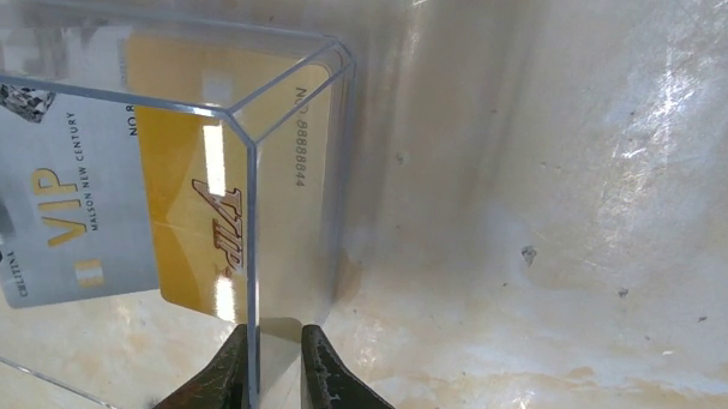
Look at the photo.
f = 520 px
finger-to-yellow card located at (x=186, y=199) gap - 4.7 cm
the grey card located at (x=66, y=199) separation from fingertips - 7.4 cm
